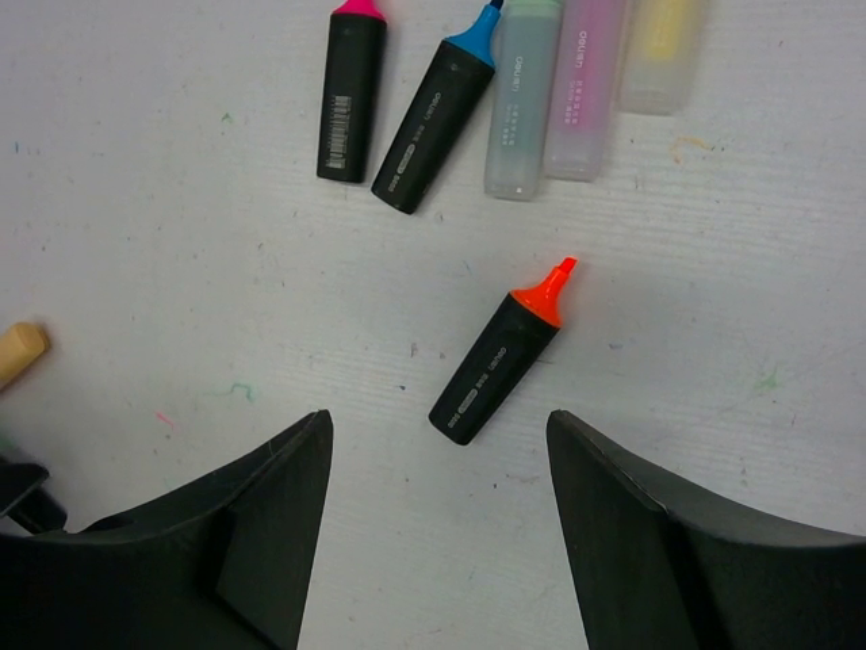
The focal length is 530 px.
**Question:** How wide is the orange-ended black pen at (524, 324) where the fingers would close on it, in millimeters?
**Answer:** I'd estimate 26 millimeters.

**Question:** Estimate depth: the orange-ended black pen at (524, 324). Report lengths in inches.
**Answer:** Looks like 9.0 inches.

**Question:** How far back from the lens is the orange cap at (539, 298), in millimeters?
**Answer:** 228 millimeters from the camera.

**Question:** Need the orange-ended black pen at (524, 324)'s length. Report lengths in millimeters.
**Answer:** I make the orange-ended black pen at (524, 324) about 99 millimeters.

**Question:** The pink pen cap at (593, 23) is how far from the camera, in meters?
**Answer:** About 0.208 meters.

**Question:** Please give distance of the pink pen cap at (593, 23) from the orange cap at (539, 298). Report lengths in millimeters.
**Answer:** It's about 111 millimeters.

